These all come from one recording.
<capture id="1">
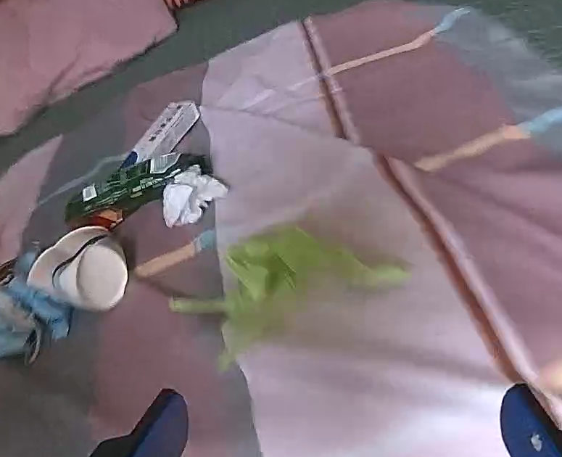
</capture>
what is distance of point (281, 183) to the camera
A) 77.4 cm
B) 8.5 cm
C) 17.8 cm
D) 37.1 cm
D)

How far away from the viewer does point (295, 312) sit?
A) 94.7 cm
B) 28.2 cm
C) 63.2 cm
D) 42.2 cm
B)

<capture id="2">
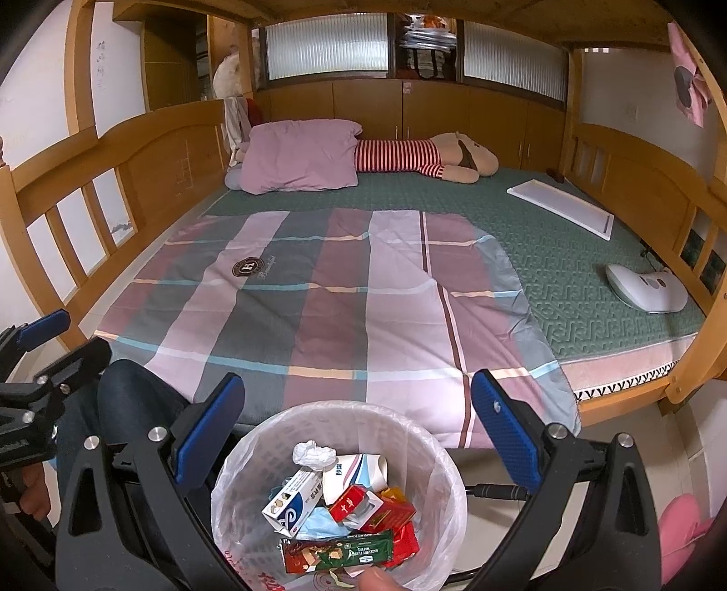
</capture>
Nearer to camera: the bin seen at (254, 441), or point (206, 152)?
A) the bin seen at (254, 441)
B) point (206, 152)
A)

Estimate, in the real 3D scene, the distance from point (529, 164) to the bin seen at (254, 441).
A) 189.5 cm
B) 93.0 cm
A)

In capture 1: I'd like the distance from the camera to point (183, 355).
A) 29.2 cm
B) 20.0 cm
A)

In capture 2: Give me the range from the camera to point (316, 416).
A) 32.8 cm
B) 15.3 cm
A)

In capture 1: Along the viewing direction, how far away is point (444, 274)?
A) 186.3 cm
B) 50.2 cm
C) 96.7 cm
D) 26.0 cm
D)

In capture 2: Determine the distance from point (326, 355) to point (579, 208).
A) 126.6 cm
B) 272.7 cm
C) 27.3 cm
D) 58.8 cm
A)

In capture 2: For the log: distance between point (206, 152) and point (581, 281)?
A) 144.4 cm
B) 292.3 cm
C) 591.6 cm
A)

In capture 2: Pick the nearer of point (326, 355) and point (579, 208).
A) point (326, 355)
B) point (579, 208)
A)

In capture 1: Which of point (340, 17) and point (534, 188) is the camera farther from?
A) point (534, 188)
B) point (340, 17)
B)

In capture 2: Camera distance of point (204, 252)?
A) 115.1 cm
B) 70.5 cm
B)

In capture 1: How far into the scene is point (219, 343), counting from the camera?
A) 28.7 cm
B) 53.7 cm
A)

